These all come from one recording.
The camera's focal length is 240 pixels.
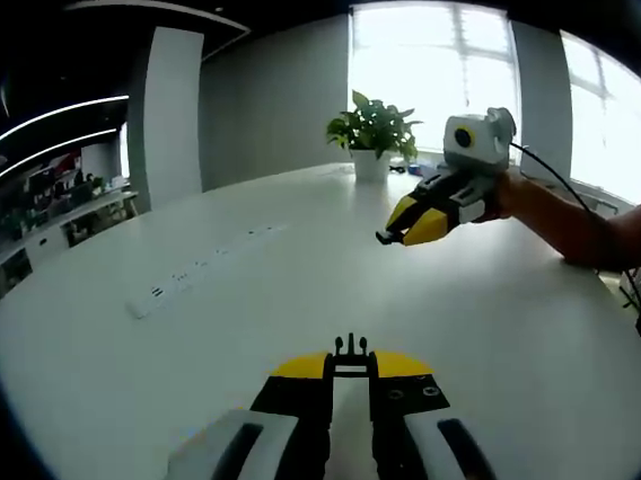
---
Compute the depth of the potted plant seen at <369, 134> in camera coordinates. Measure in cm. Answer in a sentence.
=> That's 75 centimetres.
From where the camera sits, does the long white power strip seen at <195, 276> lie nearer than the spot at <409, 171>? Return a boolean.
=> true
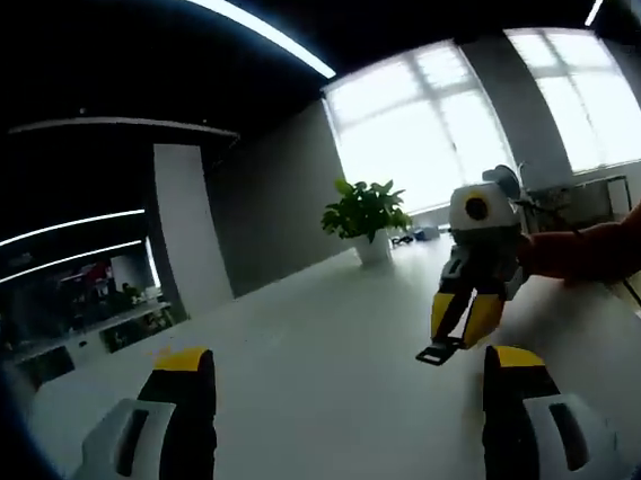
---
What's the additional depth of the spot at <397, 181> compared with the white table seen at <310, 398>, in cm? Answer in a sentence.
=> My estimate is 195 centimetres.
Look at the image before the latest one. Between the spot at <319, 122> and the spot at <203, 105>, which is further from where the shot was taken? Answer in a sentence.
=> The spot at <203, 105> lies farther out.
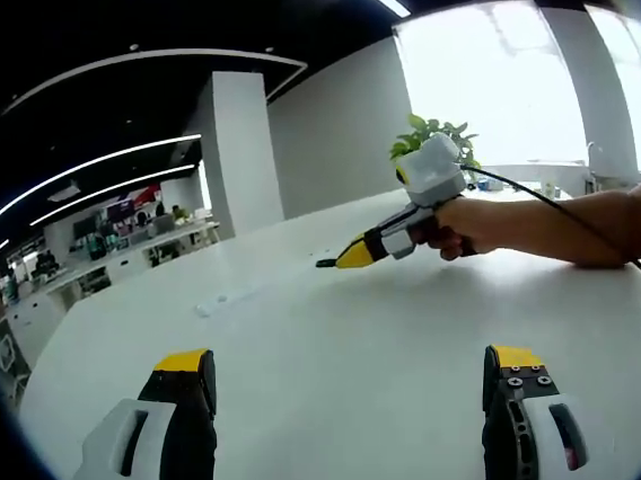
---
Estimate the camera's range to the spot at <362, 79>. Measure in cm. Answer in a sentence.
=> It's roughly 217 centimetres from the lens.
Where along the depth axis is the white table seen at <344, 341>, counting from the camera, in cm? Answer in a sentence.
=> It's roughly 20 centimetres from the lens.
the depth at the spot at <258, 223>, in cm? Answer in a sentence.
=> I'd estimate 251 centimetres.
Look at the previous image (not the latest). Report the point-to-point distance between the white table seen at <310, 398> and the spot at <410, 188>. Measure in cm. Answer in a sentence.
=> The distance is about 218 centimetres.
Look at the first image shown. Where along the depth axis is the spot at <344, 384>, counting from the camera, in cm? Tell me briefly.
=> Looks like 13 centimetres.
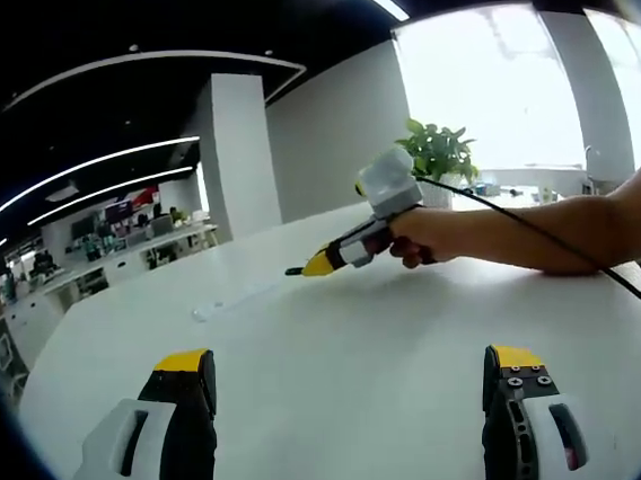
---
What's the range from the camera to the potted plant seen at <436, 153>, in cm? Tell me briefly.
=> About 74 centimetres.
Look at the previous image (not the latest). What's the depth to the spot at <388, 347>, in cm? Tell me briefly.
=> Close to 18 centimetres.
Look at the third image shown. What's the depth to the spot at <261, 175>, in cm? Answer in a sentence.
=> That's 252 centimetres.
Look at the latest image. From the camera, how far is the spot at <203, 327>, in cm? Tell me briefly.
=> Around 27 centimetres.
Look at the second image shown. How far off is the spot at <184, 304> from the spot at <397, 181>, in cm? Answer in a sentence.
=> They're about 242 centimetres apart.
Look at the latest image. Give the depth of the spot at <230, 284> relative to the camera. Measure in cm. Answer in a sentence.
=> The depth is 41 centimetres.
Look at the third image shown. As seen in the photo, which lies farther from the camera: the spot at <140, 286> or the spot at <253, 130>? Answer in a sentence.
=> It's the spot at <253, 130>.
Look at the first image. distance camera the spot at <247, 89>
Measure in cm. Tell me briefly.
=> Maybe 233 centimetres.
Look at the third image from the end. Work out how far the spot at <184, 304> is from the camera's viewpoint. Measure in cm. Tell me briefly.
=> Approximately 204 centimetres.
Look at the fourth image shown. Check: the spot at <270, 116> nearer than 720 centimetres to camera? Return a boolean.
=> true
